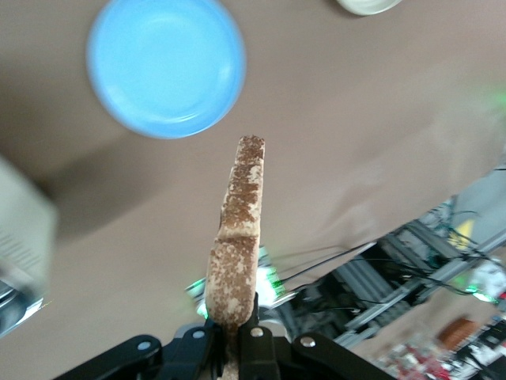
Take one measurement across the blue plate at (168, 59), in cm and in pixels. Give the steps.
True size ≈ 21.3 cm
Edges: (88, 69), (244, 69)
Size in the image = 244 - 88 = 156 px
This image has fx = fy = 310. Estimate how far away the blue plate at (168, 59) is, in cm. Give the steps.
Depth = focal length × true size / size in the image = 310 × 21.3 / 156 = 42.3 cm
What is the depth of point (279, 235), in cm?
72.0
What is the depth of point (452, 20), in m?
0.592
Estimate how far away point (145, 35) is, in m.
0.395
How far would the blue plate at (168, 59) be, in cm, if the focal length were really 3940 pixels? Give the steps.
Depth = focal length × true size / size in the image = 3940 × 21.3 / 156 = 538.0 cm
